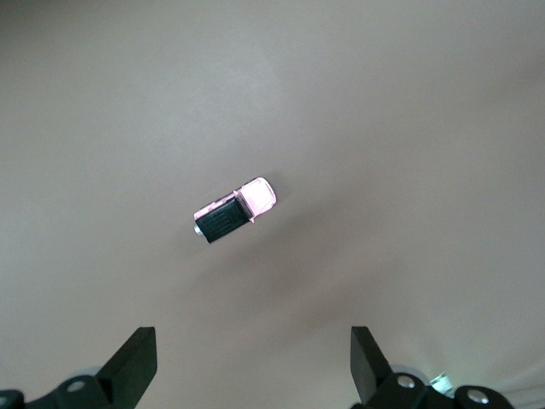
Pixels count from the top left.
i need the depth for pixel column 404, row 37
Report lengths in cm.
50 centimetres
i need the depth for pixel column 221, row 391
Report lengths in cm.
59 centimetres
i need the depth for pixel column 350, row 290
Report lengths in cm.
57 centimetres
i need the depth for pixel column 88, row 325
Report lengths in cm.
55 centimetres
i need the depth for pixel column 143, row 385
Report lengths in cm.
14 centimetres
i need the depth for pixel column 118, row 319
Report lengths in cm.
55 centimetres
